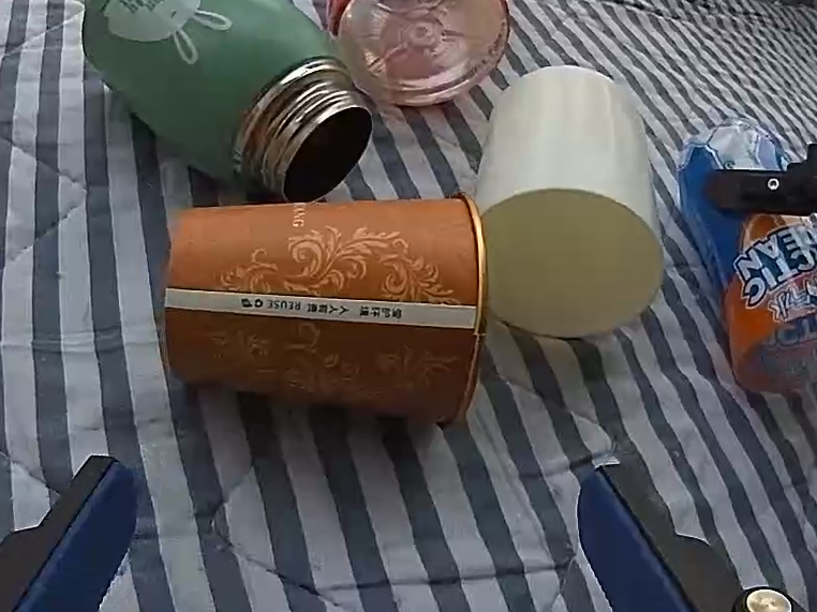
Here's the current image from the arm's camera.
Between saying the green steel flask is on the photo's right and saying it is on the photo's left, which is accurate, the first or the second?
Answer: The second.
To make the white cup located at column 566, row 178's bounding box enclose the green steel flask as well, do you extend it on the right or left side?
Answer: Left.
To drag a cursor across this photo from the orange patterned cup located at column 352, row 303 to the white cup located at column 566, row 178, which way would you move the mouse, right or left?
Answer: Right.
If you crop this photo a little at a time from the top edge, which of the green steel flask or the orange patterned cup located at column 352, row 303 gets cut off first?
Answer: The green steel flask.
